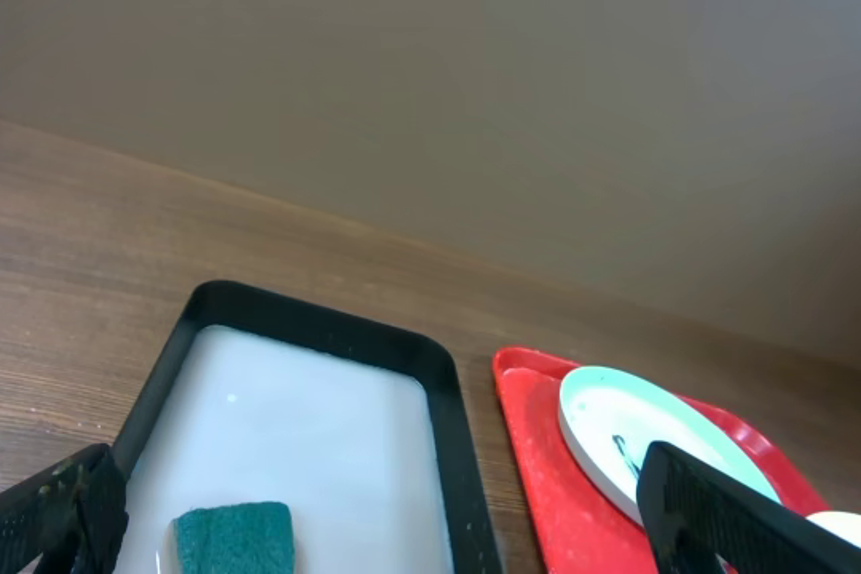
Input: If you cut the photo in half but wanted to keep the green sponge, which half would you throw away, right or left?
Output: right
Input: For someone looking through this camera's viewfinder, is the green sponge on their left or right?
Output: left
